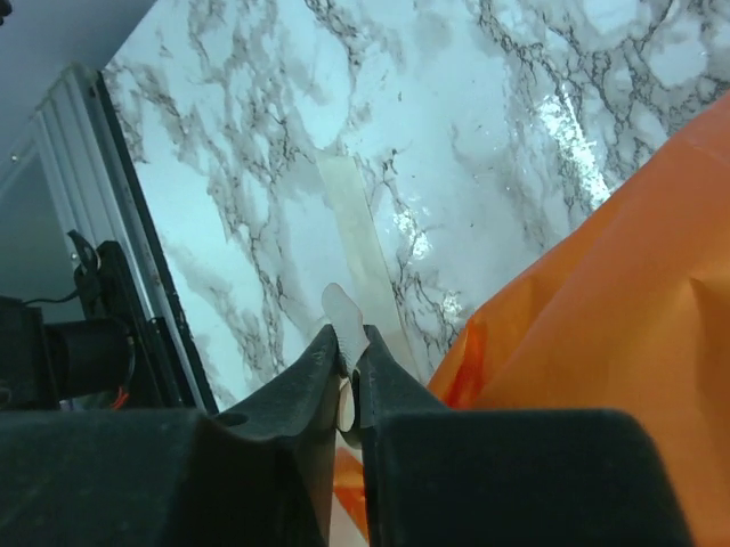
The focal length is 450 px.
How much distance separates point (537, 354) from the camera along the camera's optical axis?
0.120 m

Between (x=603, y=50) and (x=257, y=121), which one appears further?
(x=257, y=121)

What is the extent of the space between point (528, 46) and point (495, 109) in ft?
0.116

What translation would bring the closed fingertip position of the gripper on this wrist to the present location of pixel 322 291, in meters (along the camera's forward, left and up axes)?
(0.150, 0.025, 0.009)

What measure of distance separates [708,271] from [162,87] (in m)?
0.411

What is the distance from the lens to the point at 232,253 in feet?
1.116

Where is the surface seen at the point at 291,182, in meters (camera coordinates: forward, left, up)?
(0.311, 0.053, 0.065)

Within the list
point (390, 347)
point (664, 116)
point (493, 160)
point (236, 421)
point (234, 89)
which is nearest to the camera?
point (236, 421)

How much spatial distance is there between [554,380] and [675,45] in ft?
0.605

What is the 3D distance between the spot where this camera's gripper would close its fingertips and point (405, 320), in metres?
0.125

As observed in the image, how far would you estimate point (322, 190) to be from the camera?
11.75 inches

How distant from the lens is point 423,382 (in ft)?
0.870

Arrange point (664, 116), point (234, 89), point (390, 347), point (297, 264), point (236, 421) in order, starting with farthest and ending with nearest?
point (234, 89), point (297, 264), point (390, 347), point (664, 116), point (236, 421)

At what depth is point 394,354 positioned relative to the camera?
0.274m

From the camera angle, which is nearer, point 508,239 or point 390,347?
point 508,239

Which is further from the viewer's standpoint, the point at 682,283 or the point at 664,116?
the point at 664,116

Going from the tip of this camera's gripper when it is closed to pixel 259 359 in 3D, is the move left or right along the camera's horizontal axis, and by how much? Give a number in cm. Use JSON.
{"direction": "left", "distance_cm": 7.4}

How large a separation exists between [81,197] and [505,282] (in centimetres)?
41.6

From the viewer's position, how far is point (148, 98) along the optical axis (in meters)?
0.387

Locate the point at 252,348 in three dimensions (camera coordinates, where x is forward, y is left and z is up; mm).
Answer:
(331, 85, -54)

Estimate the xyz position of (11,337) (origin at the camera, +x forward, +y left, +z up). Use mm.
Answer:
(298, 240, -42)

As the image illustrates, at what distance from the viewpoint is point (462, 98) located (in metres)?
0.251

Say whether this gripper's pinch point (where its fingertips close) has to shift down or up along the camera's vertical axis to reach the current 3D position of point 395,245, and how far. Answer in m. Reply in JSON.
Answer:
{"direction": "up", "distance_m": 0.038}

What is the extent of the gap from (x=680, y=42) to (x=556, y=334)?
173 millimetres

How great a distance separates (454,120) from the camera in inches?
9.97

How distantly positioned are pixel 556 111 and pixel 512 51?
4.1 cm

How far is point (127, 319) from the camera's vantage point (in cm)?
39.4
